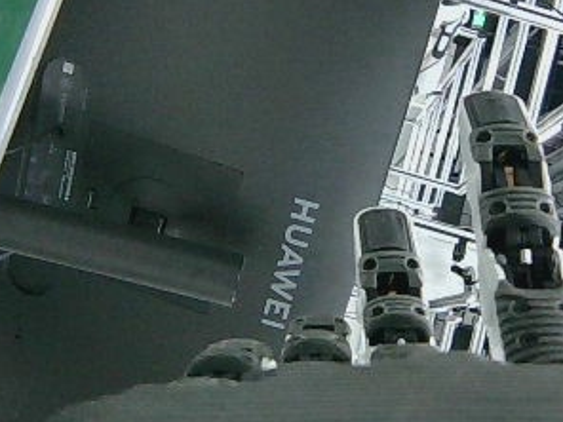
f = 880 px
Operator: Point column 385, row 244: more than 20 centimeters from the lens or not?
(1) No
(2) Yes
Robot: 2
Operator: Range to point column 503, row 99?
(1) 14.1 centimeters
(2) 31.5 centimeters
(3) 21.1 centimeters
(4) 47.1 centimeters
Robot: 3
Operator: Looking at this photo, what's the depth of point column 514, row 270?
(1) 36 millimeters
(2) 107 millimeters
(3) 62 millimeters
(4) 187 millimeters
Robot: 4
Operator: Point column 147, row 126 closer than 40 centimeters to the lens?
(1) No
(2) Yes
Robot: 1
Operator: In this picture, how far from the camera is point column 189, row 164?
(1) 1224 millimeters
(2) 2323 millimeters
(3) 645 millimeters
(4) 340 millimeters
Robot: 3
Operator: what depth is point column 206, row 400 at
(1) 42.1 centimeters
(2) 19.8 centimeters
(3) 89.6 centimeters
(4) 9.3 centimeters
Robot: 4
